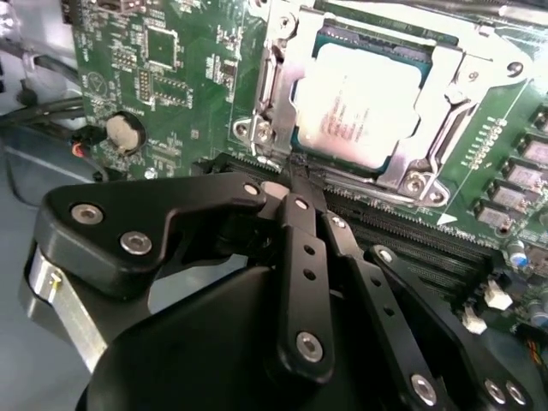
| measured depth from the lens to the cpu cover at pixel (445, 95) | 121 millimeters |
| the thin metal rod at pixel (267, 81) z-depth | 141 millimeters |
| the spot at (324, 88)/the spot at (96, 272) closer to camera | The spot at (96, 272) |
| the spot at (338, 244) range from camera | 110 millimeters |
